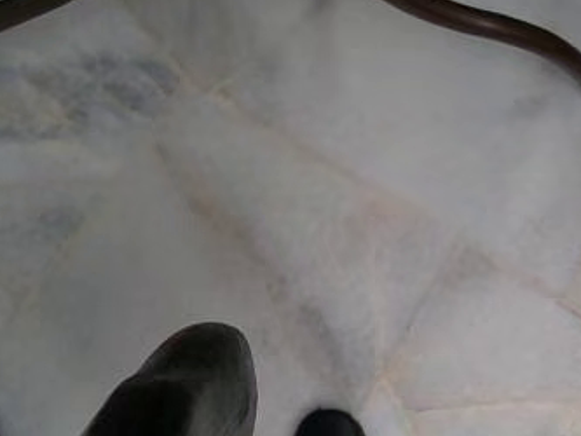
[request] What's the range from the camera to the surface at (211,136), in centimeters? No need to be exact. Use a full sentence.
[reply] Along the camera's viewing axis, the surface at (211,136) is 68 cm out.
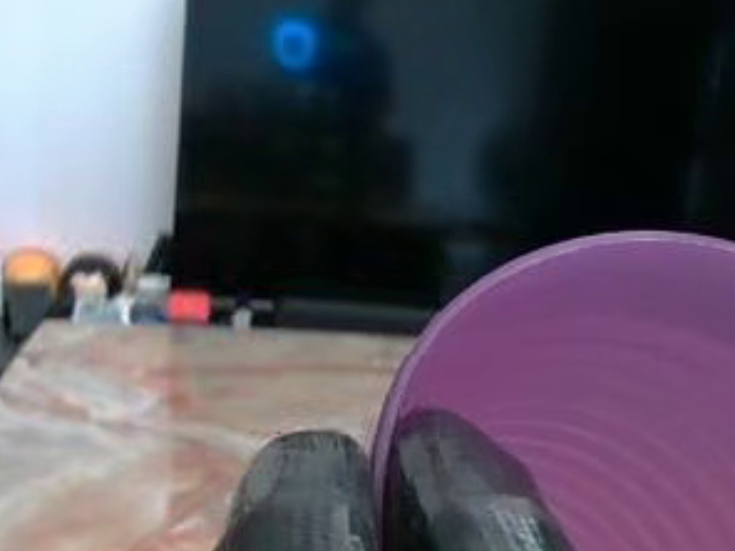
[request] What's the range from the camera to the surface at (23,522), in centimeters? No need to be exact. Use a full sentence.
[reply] Along the camera's viewing axis, the surface at (23,522) is 53 cm out.
